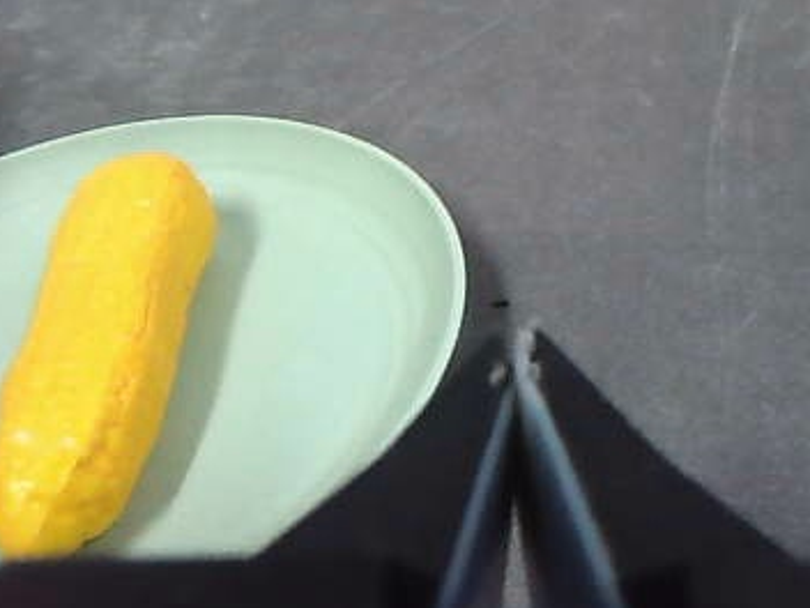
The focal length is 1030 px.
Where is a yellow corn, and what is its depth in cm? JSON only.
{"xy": [81, 397], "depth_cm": 24.3}
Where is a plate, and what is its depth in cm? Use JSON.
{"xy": [327, 309], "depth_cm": 30.9}
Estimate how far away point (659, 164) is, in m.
0.365
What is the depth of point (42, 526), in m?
0.226
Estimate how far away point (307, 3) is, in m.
0.493
